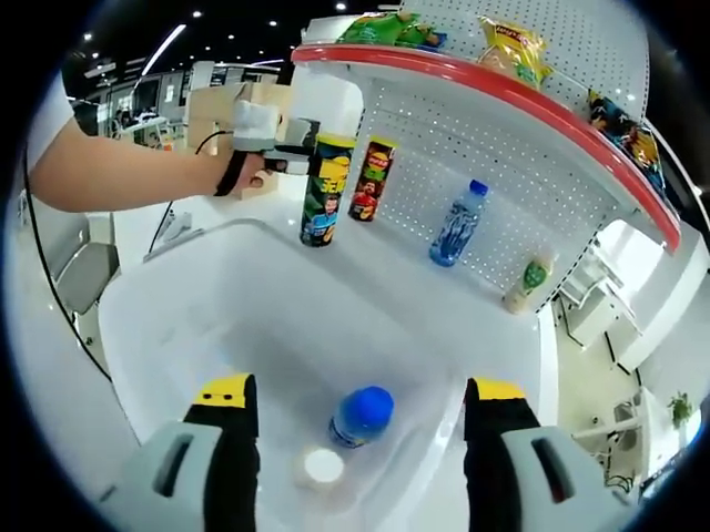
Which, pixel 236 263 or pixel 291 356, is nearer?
pixel 236 263

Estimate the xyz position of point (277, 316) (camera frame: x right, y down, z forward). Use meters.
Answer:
(-0.158, 0.089, 0.391)

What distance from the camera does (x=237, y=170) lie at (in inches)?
11.14

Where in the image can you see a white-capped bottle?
(323, 468)

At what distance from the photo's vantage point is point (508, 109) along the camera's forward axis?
198 mm

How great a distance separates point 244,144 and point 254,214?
57.5 cm

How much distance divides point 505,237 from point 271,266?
1.714ft

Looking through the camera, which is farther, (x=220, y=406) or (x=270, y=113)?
(x=270, y=113)

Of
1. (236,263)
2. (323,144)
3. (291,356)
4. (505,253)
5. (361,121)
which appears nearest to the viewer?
(323,144)

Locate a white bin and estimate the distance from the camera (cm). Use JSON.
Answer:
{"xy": [200, 333], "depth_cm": 35.0}

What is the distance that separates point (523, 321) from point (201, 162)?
69.4 cm

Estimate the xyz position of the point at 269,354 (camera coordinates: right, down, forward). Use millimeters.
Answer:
(-190, 172, 408)

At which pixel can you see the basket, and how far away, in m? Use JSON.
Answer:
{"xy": [361, 410], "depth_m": 0.203}

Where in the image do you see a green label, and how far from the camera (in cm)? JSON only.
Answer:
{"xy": [528, 284], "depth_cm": 41.8}

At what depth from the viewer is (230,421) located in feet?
0.195

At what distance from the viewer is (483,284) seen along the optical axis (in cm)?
52.2

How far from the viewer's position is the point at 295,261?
12.91 inches

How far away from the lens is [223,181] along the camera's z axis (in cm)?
28.1

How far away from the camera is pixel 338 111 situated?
7.978 feet

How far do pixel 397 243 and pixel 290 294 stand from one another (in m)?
0.297

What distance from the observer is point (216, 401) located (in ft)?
0.223

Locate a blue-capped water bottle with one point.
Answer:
(458, 225)

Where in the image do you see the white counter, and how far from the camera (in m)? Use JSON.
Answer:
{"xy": [388, 277], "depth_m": 0.447}
